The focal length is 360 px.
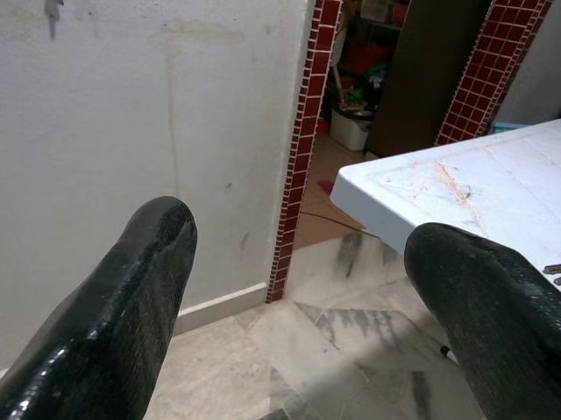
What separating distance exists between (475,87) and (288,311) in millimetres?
1115

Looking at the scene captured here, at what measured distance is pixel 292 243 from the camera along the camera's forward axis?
108.1 cm

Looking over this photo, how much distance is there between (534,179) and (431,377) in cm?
73.6

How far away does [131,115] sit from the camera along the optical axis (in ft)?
2.208

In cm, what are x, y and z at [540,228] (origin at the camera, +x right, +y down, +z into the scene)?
(29.1, 2.3, 39.8)

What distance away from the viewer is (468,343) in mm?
77

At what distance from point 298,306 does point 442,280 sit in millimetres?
1138

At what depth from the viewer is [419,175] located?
467 mm

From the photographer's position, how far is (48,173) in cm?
64.4

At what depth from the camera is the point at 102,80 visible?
61.7 centimetres

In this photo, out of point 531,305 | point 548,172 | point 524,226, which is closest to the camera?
point 531,305

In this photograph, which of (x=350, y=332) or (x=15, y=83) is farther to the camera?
(x=350, y=332)

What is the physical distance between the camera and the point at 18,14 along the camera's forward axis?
51.6cm

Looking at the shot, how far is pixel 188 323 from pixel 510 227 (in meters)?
0.876

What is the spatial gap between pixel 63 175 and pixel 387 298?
106.7 cm

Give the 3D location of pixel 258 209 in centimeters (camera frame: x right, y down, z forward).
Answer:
(-6.4, 0.4, 96.7)

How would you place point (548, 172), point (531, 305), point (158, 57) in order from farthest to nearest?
point (158, 57), point (548, 172), point (531, 305)

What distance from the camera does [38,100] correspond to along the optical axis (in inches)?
22.83

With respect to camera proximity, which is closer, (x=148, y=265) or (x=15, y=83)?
(x=148, y=265)

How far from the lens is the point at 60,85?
1.923ft

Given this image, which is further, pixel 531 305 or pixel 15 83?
pixel 15 83

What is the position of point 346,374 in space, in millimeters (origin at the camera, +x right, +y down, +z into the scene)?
(183, 467, 997)

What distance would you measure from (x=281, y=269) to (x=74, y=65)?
76.3cm
